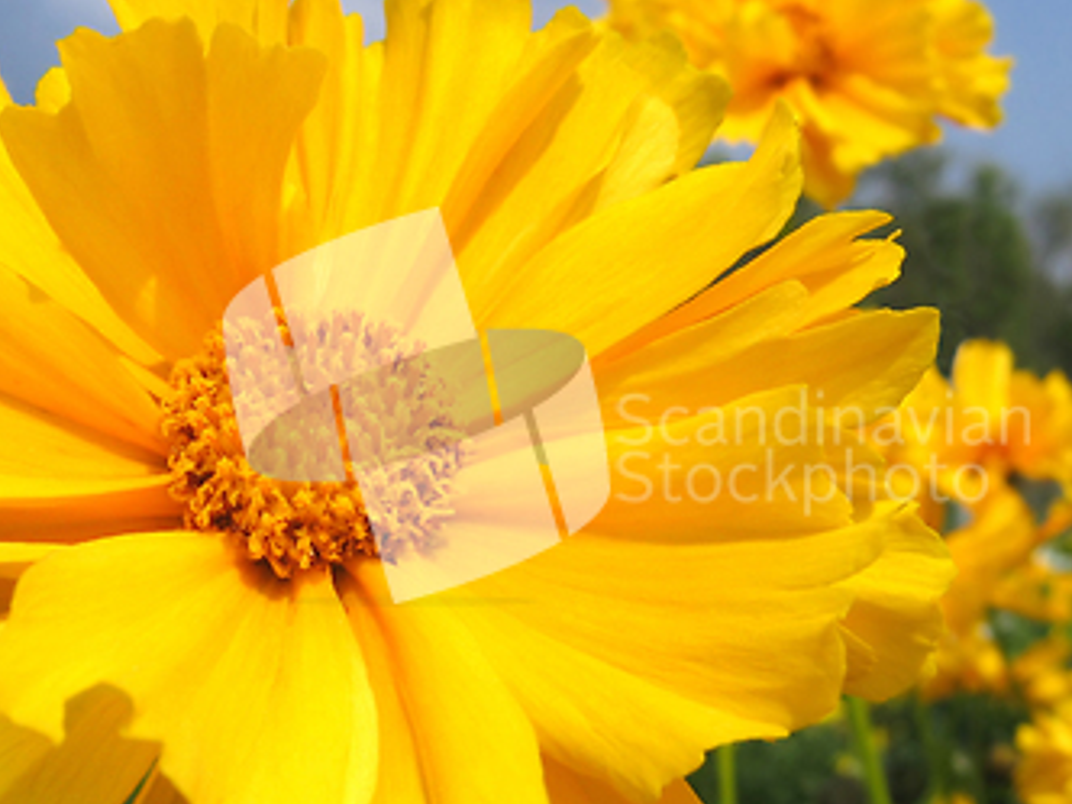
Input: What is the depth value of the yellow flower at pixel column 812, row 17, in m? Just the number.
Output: 0.201
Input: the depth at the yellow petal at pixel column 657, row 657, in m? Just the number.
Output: 0.092
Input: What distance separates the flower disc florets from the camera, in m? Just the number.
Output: 0.097
